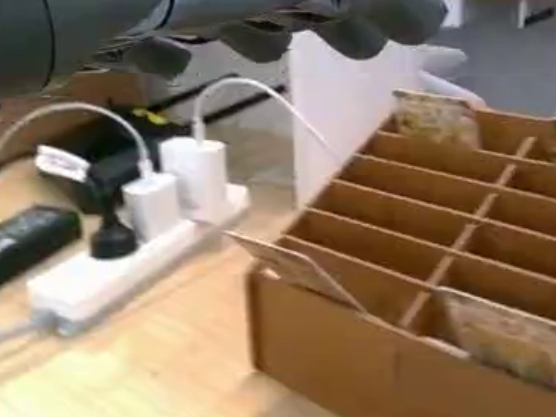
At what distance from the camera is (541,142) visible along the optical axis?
37.6 centimetres

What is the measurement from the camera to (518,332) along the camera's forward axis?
257mm

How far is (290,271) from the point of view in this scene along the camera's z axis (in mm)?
355

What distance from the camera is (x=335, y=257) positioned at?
0.370m

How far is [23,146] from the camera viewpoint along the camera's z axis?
789mm
